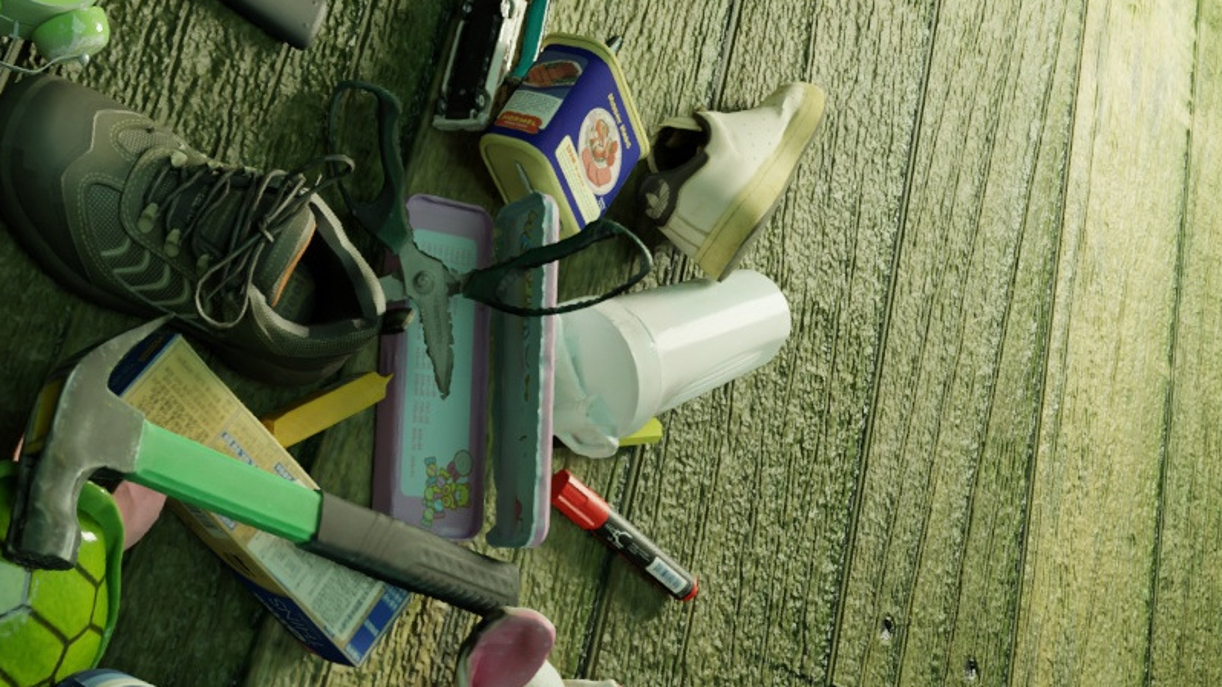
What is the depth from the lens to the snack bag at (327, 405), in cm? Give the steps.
Edges: (270, 434), (389, 378)
Actual size across the line of sight ≈ 7.5 cm
Size in pixels = √((389 - 270)² + (434 - 378)²) = 132 px
Focal length ≈ 1410 px
Depth = focal length · actual size / size in pixels = 1410 · 7.5 / 132 = 80.1 cm
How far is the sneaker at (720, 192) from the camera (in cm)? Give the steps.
Edges: (813, 84), (705, 277)
Actual size across the line of sight ≈ 16.2 cm
Size in pixels = √((813 - 705)² + (277 - 84)²) = 221 px
Depth = focal length · actual size / size in pixels = 1410 · 16.2 / 221 = 103.4 cm
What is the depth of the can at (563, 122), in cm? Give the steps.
Edges: (605, 43), (503, 200)
Actual size across the line of sight ≈ 12.2 cm
Size in pixels = √((605 - 503)² + (200 - 43)²) = 187 px
Depth = focal length · actual size / size in pixels = 1410 · 12.2 / 187 = 92.0 cm
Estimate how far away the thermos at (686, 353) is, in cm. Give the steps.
Edges: (554, 396), (791, 320)
Actual size across the line of sight ≈ 16.8 cm
Size in pixels = √((791 - 554)² + (396 - 320)²) = 249 px
Depth = focal length · actual size / size in pixels = 1410 · 16.8 / 249 = 95.1 cm
